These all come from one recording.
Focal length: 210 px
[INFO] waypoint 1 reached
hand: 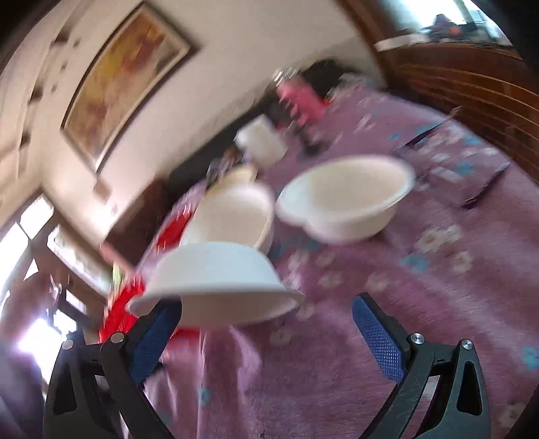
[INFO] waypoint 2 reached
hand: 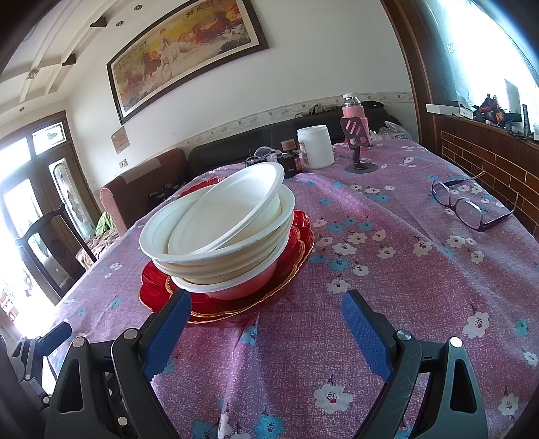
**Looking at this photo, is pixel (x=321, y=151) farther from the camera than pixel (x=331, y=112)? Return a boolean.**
False

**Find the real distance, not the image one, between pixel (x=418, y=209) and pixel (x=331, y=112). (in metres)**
1.467 metres

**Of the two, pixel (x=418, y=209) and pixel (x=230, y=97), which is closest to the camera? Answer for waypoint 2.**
Pixel (x=418, y=209)

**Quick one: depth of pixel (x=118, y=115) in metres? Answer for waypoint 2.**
1.783 metres

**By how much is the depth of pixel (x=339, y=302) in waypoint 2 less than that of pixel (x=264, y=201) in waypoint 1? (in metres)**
0.073 metres

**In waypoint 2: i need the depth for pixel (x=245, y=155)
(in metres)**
1.621 metres

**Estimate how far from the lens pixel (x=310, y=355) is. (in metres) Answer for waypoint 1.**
0.139 metres

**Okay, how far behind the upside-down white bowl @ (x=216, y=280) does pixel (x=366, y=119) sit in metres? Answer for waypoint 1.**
0.233 metres

